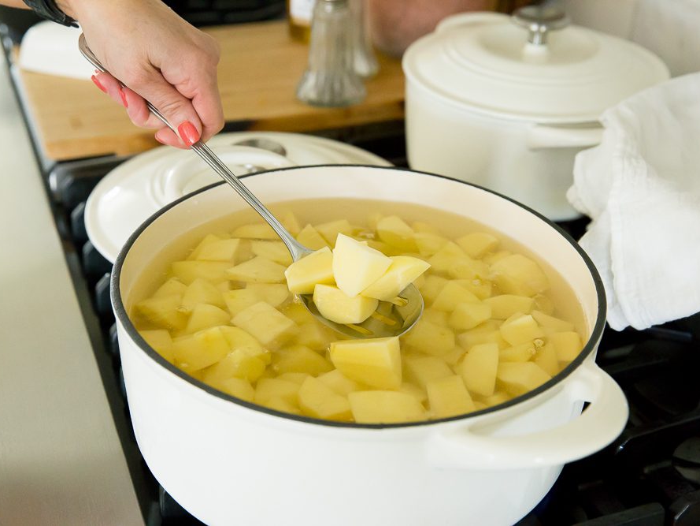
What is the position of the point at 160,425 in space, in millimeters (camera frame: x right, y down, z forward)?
(-108, 92, 427)

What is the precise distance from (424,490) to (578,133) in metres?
0.41

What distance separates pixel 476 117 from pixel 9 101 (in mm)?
613

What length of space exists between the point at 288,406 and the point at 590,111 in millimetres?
447

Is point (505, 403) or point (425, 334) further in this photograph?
point (425, 334)

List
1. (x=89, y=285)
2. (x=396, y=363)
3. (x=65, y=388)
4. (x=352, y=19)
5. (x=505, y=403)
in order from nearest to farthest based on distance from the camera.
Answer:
(x=505, y=403) → (x=396, y=363) → (x=65, y=388) → (x=89, y=285) → (x=352, y=19)

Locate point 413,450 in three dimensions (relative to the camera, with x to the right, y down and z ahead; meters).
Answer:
(0.03, 0.09, 0.37)

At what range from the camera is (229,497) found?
0.42 metres

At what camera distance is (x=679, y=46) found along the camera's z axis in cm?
87

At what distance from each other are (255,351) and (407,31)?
67 cm

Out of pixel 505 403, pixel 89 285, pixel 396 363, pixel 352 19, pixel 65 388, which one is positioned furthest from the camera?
pixel 352 19

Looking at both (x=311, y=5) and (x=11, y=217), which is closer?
(x=11, y=217)

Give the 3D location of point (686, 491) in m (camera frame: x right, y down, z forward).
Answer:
(0.24, 0.16, 0.53)

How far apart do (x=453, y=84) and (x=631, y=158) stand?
227 millimetres

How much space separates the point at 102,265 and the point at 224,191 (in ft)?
0.63

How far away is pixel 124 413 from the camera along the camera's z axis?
593 mm

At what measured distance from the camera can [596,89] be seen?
73 cm

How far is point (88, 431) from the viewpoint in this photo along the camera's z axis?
54 centimetres

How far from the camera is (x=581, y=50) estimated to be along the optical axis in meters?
0.81

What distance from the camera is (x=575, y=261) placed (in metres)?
0.52

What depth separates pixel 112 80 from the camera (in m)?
0.66

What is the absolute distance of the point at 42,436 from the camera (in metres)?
0.53

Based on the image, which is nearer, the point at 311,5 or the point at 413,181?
the point at 413,181
